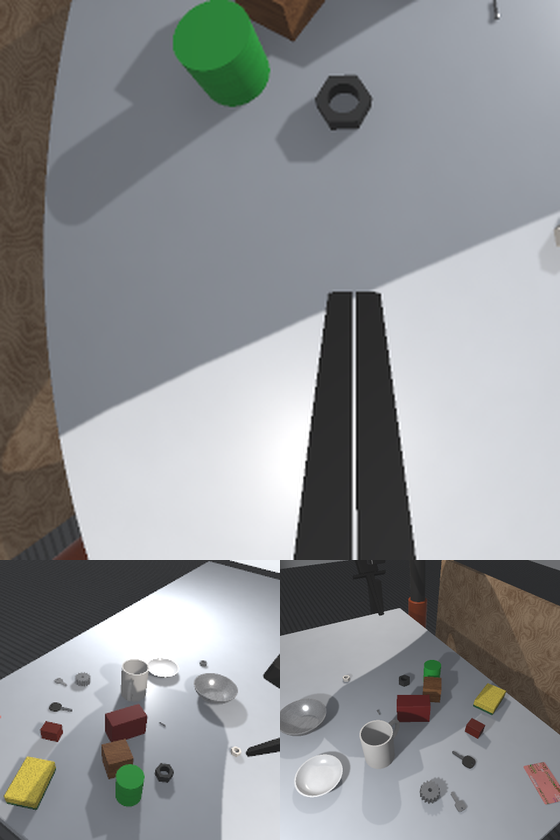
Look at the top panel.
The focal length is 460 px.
- depth of the nut at (343, 88): 28.2 centimetres
- 3D distance between the nut at (343, 88) and the cylinder at (222, 51): 8.6 centimetres
- depth reading for pixel (195, 220): 31.0 centimetres
- proximity winner pixel (134, 78) vs pixel (467, 24): pixel (467, 24)
- pixel (494, 549) depth: 27.4 centimetres
- the cylinder at (222, 51) observed depth: 24.4 centimetres
- greater camera distance (pixel (18, 327), pixel (201, 222)): pixel (18, 327)
- pixel (403, 401) range from camera: 28.6 centimetres
